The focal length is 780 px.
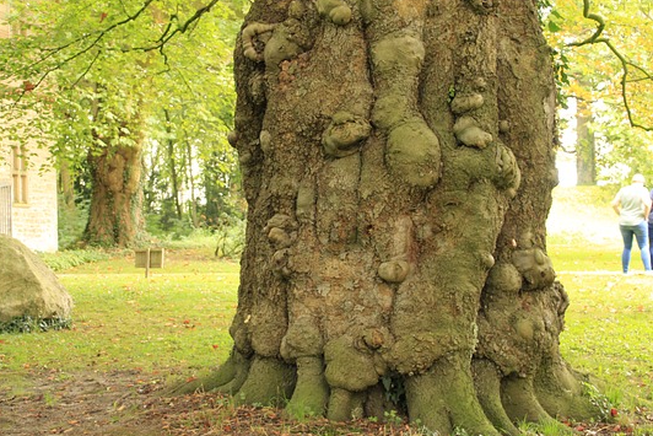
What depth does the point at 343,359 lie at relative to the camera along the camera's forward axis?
5129 millimetres

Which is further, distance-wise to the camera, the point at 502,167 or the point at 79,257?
the point at 79,257

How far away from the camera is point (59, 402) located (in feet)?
21.0

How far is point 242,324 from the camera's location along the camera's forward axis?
234 inches

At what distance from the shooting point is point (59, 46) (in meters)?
11.6

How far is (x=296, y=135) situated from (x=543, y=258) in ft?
6.36

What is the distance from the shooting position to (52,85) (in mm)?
13806

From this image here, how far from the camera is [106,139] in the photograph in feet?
80.6

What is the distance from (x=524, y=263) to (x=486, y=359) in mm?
719

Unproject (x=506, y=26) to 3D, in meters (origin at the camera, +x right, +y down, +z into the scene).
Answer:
(1.31, -1.40, 5.72)

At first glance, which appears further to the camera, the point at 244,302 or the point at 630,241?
the point at 630,241

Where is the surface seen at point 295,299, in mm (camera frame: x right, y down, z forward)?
(-218, 561, 5409)

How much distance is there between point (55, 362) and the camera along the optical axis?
807cm

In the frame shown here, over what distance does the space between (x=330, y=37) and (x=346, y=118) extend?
651 mm

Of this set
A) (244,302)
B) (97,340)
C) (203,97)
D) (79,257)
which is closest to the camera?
(244,302)

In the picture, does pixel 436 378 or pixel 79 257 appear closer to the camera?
pixel 436 378

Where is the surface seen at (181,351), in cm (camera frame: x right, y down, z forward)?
(-159, 146, 849)

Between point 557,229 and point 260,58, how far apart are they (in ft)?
91.9

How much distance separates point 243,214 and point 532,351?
92.8ft

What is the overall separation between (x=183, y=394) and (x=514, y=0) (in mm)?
3902

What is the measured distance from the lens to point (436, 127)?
17.5 ft

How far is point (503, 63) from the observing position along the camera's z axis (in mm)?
5627

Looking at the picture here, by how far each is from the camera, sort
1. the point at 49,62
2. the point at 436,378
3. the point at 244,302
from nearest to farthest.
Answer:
the point at 436,378 < the point at 244,302 < the point at 49,62
